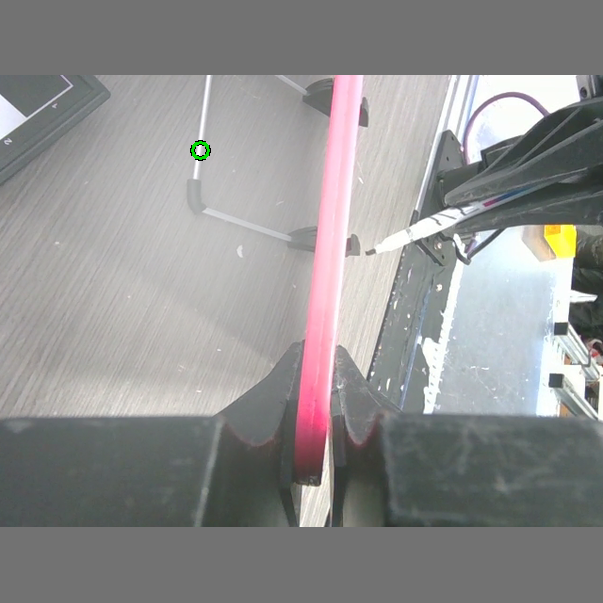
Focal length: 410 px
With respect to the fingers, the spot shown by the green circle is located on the left.
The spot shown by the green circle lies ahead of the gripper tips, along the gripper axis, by 21.4 centimetres.
